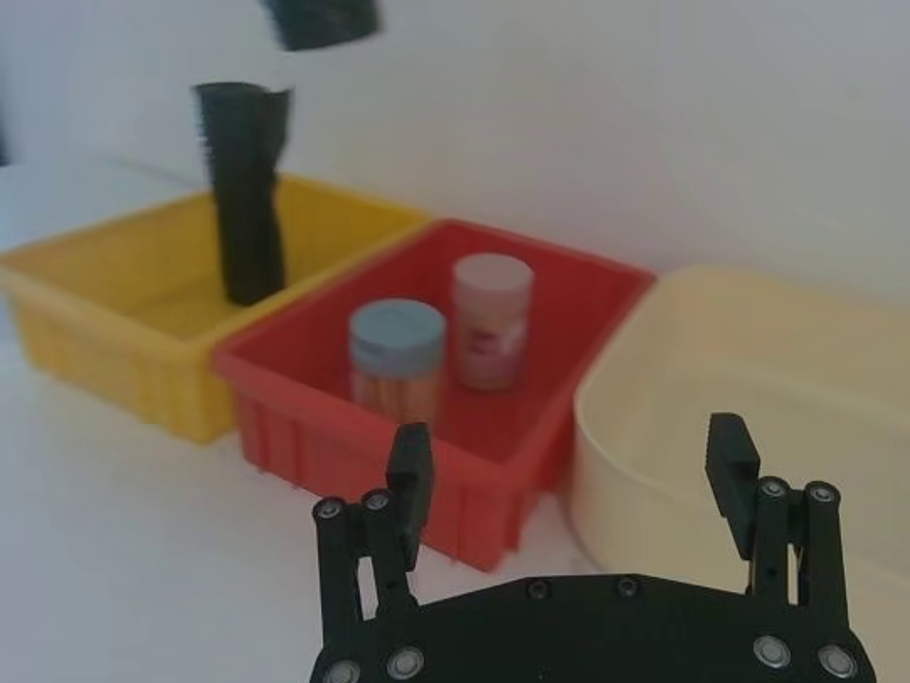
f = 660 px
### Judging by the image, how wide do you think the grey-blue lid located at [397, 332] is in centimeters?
4.6 cm

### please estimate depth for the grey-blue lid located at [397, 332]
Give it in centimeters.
33.1 cm

